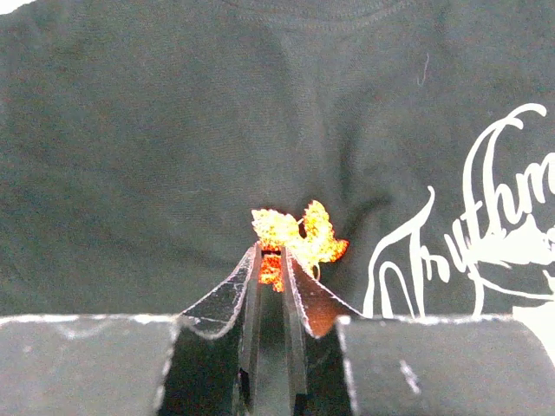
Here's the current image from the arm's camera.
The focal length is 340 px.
the brooch at x=299, y=234 depth value: 6.1 inches
the surface at x=32, y=211 to the brooch at x=299, y=234 dist: 4.9 inches
the surface at x=32, y=211 z distance from camera: 6.2 inches
the surface at x=245, y=349 depth (from camera): 3.3 inches
